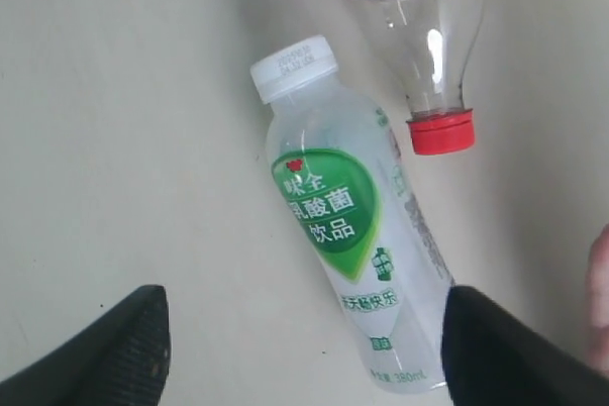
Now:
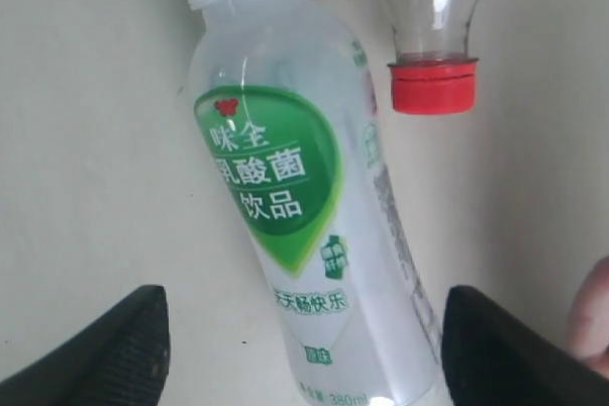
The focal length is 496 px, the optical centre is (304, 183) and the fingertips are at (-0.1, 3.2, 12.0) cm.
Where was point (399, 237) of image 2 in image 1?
[432, 247]
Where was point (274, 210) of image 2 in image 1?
[335, 234]
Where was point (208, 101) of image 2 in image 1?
[281, 163]
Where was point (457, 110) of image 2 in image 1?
[462, 148]
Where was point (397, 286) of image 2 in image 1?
[434, 284]
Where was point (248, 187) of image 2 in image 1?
[315, 219]
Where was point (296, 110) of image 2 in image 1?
[342, 161]
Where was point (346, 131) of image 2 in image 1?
[380, 172]
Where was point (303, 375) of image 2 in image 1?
[371, 362]
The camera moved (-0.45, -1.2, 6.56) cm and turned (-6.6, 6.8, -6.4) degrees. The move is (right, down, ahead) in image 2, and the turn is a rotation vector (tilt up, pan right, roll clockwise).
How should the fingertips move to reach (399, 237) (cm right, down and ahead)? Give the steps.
Match in image 1: (432, 247)
Lens distortion: small
Without the rotation = (432, 247) rotated by (6.6, -6.8, 6.4) degrees = (365, 199)
Shift in y = 199 - 237 = -38 px
Pixels from centre = 199 - 183 = 16 px
Depth = (focal length * move down - pixels from centre * move ahead) / shift = (496 * (-1.2) - 16 * 6.56) / (-38) = (-595.2 - 104.96) / (-38) = -700.16 / (-38) = 18.4 cm
Right of the camera = (x - centre x) * depth / focal length = (399 - 304) * 18.4 / 496 = 3.5 cm
Down from the camera = (y - centre y) * depth / focal length = (237 - 183) * 18.4 / 496 = 2.0 cm
Offset = (right, down, depth) - fingertips = (3.5, 2.0, 18.4) - (-0.1, 3.2, 12.0) = (3.6, -1.2, 6.4) cm
Between the fingers? no
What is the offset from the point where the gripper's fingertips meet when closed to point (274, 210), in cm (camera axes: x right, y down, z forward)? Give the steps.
Match in image 1: (335, 234)
Lens distortion: small
Without the rotation = (335, 234) rotated by (6.6, -6.8, 6.4) degrees = (273, 177)
Shift in y = 177 - 210 = -33 px
Pixels from centre = 177 - 183 = -6 px
Depth = (focal length * move down - pixels from centre * move ahead) / shift = (496 * (-1.2) - (-6) * 6.56) / (-33) = (-595.2 - (-39.36)) / (-33) = -555.84 / (-33) = 16.8 cm
Right of the camera = (x - centre x) * depth / focal length = (274 - 304) * 16.8 / 496 = -1.0 cm
Down from the camera = (y - centre y) * depth / focal length = (210 - 183) * 16.8 / 496 = 0.9 cm
Offset = (right, down, depth) - fingertips = (-1.0, 0.9, 16.8) - (-0.1, 3.2, 12.0) = (-0.9, -2.3, 4.8) cm
Between the fingers? no
